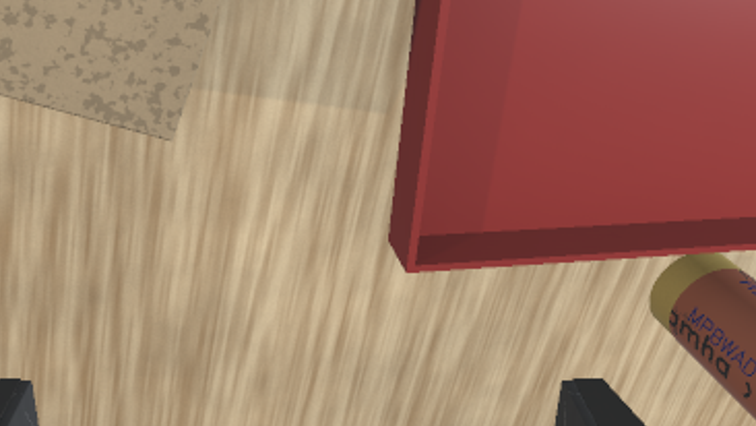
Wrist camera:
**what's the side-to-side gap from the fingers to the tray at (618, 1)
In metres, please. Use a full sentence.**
The lateral offset of the tray from the gripper fingertips is 0.122 m right.

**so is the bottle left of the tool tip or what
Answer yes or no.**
no

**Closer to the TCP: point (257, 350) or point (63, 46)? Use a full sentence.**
Among point (257, 350) and point (63, 46), the end effector's fingertips are closer to point (63, 46).

